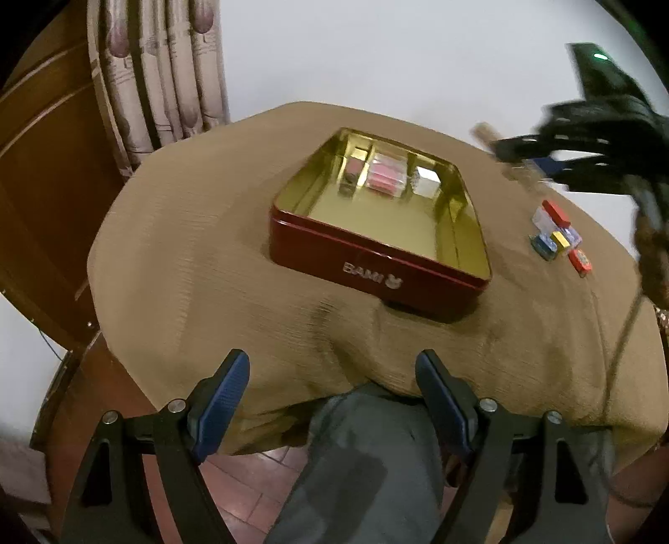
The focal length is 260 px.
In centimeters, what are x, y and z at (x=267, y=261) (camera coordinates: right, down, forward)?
(-5.4, -1.9, 20.6)

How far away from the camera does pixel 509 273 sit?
24.9 cm

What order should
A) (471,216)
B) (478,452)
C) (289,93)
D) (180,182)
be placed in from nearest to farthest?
(478,452) → (471,216) → (180,182) → (289,93)

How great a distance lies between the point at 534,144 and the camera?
0.363 feet

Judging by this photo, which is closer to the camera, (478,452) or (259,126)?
(478,452)

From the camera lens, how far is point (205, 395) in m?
0.074

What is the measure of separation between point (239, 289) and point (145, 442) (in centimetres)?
15.2

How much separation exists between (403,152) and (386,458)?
1.177ft

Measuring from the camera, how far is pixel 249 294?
0.642ft

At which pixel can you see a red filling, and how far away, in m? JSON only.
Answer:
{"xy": [385, 181], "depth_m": 0.294}

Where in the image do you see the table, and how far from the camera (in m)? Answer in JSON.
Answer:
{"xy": [188, 272], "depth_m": 0.208}

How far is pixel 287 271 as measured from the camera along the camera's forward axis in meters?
0.202

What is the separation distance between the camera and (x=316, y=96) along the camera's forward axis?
604 mm

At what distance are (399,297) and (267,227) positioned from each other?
131mm

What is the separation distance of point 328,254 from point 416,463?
176 mm

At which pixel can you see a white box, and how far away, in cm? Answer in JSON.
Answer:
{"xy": [427, 184], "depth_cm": 30.4}

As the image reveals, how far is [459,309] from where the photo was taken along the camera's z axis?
0.191 m

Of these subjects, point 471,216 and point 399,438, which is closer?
point 399,438

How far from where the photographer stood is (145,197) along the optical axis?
252 millimetres

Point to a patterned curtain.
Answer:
[167, 75]

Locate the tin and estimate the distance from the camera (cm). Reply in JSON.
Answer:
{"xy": [368, 268], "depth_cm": 18.1}

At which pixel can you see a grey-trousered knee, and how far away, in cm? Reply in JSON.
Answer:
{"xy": [368, 452], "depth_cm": 16.2}

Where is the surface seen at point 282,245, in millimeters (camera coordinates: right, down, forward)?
(-38, -28, 187)
